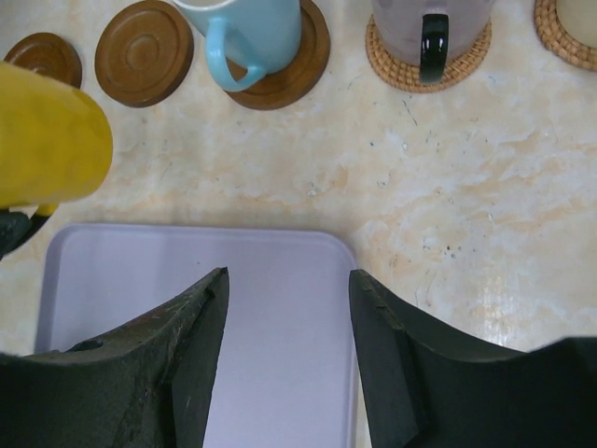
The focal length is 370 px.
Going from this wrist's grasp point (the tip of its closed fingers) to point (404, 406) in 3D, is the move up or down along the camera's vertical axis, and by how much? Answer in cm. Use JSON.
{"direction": "down", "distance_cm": 1.9}

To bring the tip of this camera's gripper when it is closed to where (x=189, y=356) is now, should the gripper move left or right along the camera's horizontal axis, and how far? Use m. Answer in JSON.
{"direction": "left", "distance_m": 0.024}

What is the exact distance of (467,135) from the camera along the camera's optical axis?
11.08 inches

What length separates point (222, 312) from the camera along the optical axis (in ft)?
0.46

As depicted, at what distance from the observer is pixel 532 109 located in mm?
272

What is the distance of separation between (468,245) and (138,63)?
35.2 cm

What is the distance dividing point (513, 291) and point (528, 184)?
7.9 centimetres

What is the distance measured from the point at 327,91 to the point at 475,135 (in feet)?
0.41

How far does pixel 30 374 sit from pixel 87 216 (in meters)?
0.37

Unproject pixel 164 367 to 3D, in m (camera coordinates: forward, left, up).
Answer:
(0.077, 0.028, -0.030)

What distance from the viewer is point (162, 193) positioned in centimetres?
34.7

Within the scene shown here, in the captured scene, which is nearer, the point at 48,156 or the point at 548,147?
the point at 48,156

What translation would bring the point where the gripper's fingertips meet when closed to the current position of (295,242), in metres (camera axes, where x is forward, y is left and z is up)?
(0.155, -0.001, 0.008)

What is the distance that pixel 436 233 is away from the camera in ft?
0.92

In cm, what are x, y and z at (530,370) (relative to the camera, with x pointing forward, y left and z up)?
(4.3, -2.7, -1.7)

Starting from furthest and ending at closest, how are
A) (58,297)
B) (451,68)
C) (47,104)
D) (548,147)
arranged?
(58,297), (451,68), (548,147), (47,104)

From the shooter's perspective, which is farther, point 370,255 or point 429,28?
point 370,255

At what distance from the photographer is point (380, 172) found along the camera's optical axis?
0.30m

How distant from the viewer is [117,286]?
1.132 ft

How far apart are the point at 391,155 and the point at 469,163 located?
59 mm

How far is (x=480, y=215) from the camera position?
0.893ft

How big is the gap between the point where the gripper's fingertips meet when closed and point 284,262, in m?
0.16

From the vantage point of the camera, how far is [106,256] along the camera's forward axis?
0.35m

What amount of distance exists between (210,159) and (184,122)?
0.159 feet

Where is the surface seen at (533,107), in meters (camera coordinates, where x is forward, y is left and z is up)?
(0.272, -0.176, 0.090)

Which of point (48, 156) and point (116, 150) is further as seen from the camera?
point (116, 150)

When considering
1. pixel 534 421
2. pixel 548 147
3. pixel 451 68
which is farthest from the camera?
pixel 451 68
